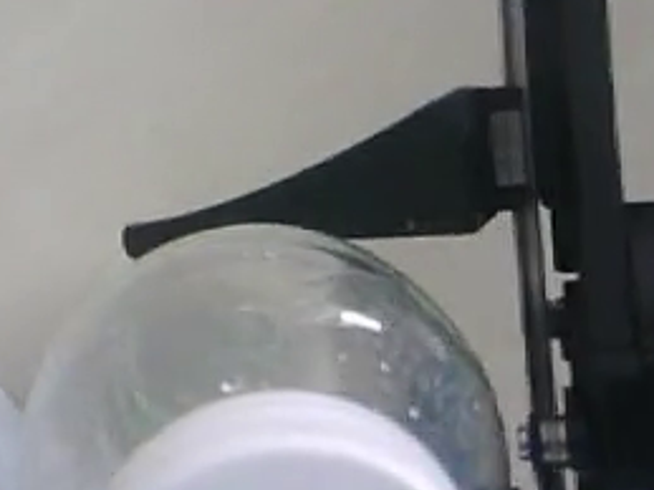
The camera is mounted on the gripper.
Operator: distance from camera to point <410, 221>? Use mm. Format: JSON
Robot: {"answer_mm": 208}
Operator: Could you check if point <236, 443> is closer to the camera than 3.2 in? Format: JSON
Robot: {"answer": false}
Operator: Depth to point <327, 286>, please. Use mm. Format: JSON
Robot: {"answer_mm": 157}
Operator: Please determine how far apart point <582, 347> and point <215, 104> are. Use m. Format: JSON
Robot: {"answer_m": 0.168}
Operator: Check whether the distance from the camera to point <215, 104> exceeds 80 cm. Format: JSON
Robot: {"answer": false}
